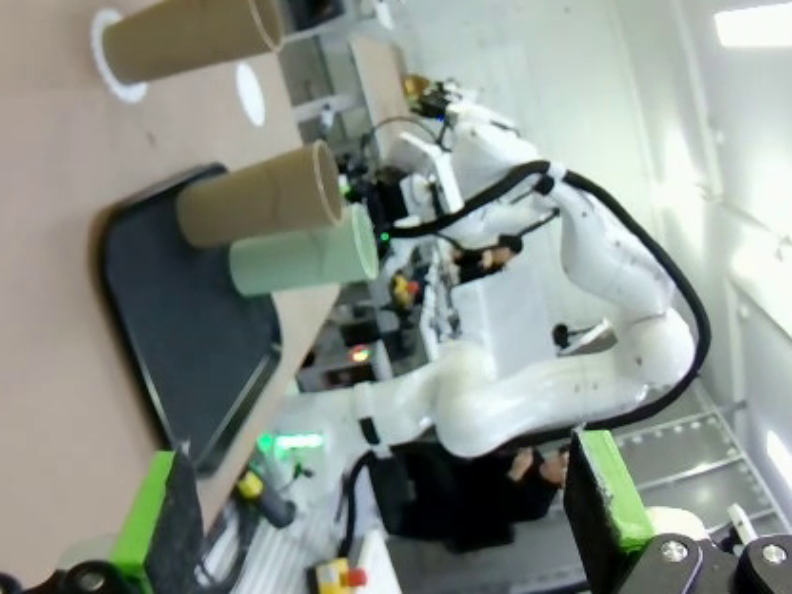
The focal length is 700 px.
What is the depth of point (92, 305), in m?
0.528
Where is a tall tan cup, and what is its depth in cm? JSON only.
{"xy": [227, 19], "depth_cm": 59.1}
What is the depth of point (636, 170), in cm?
505.0
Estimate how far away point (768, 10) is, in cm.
255.8
